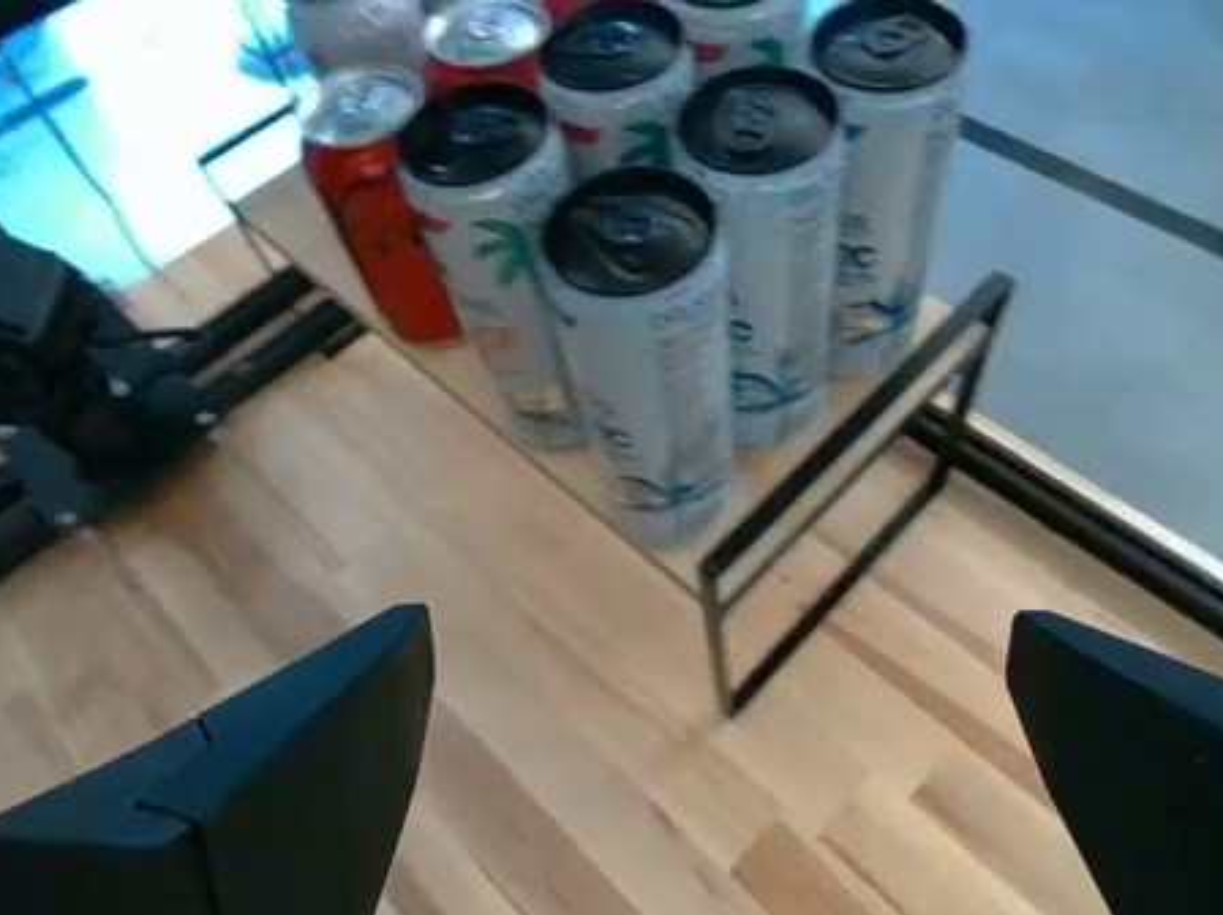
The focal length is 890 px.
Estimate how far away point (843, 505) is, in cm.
55.4
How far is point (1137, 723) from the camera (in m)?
0.084
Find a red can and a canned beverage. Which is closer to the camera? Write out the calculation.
Red can: at (366, 96), depth ~ 37.4 cm
Canned beverage: at (633, 235), depth ~ 26.4 cm
Depths: 26.4 < 37.4
Closer: canned beverage
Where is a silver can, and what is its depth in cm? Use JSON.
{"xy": [483, 148], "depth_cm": 29.6}
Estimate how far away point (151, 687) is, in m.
0.533
